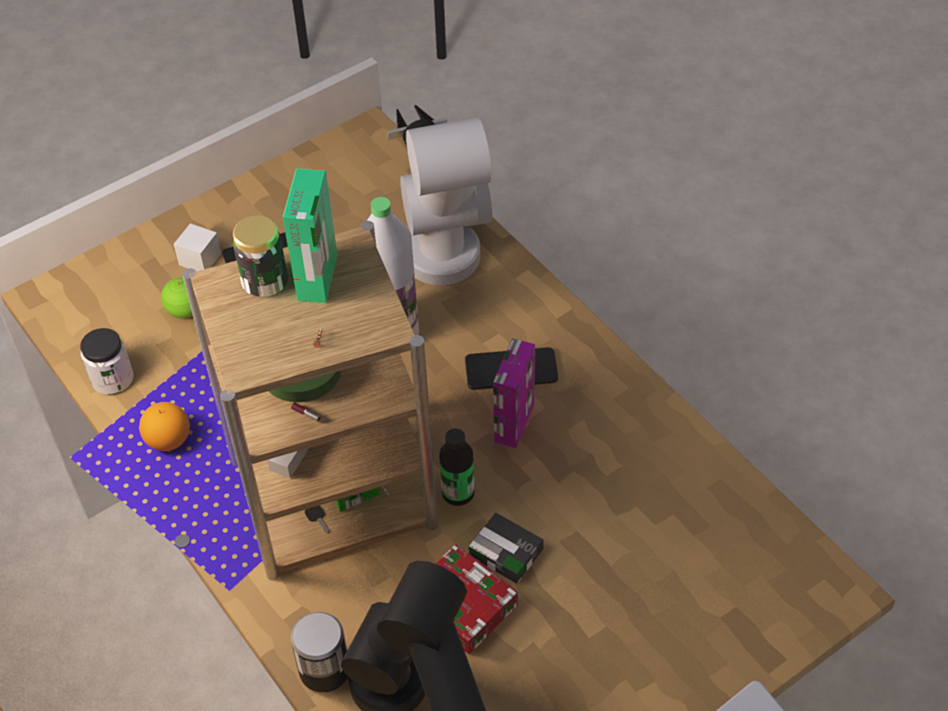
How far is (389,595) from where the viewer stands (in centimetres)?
221.5

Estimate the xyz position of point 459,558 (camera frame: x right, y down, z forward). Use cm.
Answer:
(-2.2, 30.2, 220.6)

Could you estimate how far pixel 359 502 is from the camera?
2295 millimetres

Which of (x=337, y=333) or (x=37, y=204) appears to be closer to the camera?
(x=337, y=333)

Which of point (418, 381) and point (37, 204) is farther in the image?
point (37, 204)

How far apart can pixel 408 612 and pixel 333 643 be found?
0.771 feet

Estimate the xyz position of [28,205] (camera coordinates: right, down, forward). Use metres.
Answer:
(-1.135, -0.381, 3.766)

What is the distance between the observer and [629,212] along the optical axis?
370.4 centimetres

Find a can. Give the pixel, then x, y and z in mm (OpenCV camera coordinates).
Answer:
(319,651), at (-213, 407, 2038)

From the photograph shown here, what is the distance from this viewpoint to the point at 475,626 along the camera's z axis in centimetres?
213.5

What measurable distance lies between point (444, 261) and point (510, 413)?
15.45 inches

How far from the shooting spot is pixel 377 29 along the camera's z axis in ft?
13.688

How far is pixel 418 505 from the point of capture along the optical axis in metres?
2.293

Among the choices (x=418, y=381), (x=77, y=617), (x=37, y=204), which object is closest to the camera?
(x=418, y=381)

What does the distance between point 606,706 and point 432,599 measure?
1.253 ft

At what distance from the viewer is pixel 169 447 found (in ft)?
7.728

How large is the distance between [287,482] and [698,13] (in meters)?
2.506

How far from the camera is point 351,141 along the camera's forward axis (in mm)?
2834
